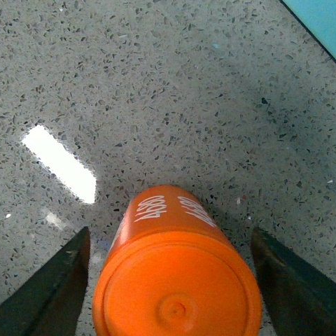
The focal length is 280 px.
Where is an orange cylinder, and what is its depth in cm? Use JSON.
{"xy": [177, 280], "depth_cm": 7.1}
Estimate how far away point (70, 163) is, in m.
0.150
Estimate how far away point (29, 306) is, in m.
0.062
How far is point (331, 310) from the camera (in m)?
0.063
